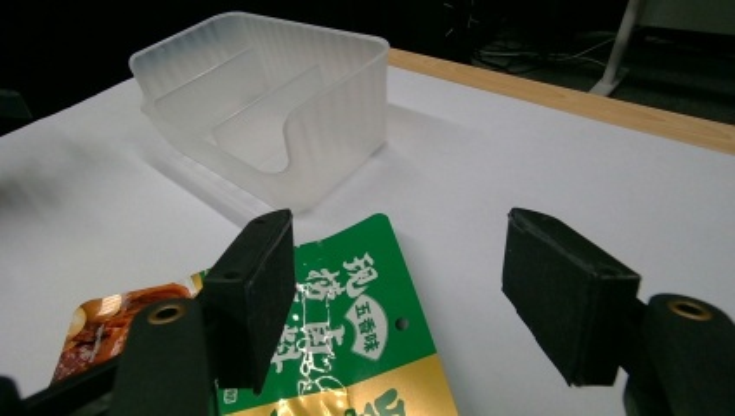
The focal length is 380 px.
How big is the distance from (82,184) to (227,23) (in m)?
0.225

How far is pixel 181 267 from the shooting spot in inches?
11.39

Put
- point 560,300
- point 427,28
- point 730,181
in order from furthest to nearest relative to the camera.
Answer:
point 427,28 → point 730,181 → point 560,300

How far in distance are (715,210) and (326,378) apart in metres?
0.287

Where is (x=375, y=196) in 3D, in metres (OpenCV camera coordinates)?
(0.007, -0.009, 0.314)

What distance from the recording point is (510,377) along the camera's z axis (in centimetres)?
20.4

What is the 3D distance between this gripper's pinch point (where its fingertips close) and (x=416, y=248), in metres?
0.164

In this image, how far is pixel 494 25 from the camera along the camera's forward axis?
6.542ft

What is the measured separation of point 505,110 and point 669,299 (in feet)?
1.113

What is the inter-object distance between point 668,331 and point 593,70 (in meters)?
2.015

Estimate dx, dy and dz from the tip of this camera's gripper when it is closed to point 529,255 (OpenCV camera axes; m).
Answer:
(0.029, 0.005, -0.025)

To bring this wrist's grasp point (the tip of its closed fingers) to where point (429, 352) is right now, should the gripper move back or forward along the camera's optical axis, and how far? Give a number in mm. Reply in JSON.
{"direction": "forward", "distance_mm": 85}

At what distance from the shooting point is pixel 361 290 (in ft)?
0.772

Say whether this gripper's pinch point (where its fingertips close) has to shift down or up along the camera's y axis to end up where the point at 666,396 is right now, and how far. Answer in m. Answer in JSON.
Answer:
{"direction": "down", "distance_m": 0.019}

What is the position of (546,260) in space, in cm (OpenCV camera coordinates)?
(3.9, 1.1, 8.1)

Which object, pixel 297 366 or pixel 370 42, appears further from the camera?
pixel 370 42

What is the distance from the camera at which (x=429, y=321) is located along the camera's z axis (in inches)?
9.17

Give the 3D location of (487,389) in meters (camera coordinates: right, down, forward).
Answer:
(0.065, 0.098, 0.202)

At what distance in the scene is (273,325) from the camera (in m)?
0.081

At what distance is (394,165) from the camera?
1.106 feet

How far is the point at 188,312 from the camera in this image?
66 mm

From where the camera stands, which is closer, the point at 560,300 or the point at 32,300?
the point at 560,300

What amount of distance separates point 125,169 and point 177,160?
0.182ft

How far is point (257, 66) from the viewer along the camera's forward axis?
415 millimetres

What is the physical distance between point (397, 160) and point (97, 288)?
0.261 meters

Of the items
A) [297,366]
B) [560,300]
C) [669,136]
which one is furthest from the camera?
[669,136]
